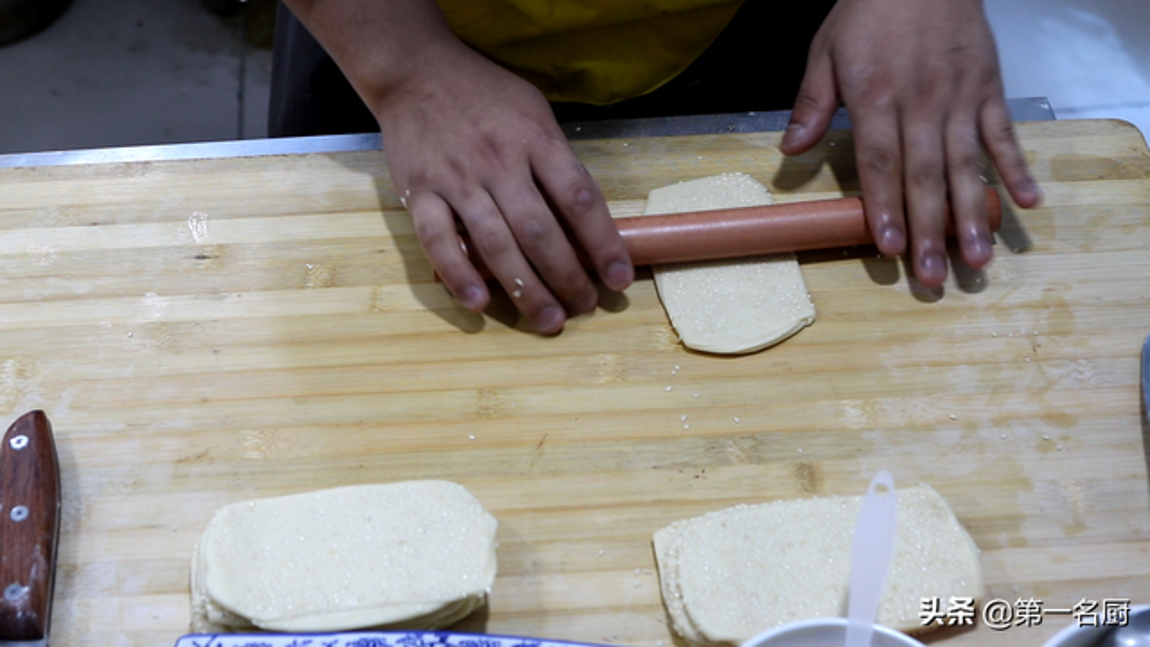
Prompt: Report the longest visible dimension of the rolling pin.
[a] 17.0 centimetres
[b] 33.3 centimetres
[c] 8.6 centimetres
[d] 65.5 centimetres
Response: b

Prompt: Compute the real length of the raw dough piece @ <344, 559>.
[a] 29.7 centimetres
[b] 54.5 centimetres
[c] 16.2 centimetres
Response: c

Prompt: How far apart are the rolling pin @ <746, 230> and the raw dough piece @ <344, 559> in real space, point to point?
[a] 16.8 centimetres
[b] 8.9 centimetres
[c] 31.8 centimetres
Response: c

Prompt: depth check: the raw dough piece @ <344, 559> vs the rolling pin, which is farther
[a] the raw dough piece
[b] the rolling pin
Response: b

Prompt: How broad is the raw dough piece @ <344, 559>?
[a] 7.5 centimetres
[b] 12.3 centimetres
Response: a

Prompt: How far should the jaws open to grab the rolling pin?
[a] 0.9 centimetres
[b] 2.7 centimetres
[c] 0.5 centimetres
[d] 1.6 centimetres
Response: b

